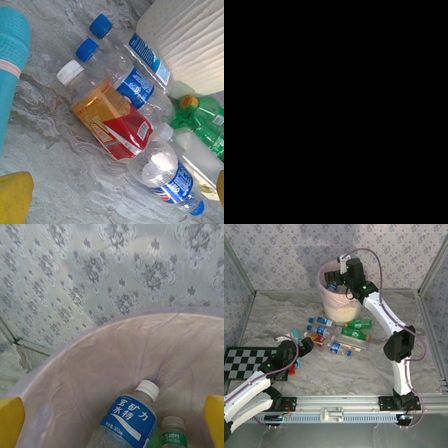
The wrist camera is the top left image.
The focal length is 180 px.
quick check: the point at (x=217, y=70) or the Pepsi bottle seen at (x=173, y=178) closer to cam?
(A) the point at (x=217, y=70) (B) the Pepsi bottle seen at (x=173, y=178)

(B)

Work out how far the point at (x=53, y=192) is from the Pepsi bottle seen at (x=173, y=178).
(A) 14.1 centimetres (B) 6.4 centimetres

(A)

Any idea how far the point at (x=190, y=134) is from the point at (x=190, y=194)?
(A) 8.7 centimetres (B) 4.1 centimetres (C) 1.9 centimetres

(A)

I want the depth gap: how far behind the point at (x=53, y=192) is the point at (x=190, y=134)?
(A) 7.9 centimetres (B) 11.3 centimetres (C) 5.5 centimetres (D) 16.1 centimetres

(A)

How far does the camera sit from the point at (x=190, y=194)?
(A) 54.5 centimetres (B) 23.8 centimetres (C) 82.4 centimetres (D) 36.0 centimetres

(B)

